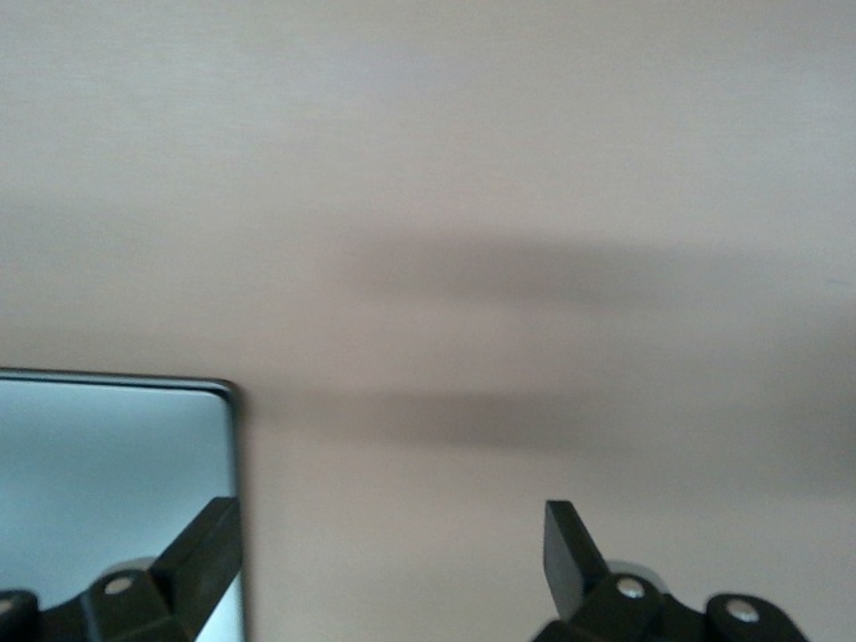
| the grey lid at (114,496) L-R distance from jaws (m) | 0.17 left |
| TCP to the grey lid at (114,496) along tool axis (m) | 0.12 |
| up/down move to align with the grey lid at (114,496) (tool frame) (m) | 0.05 down |
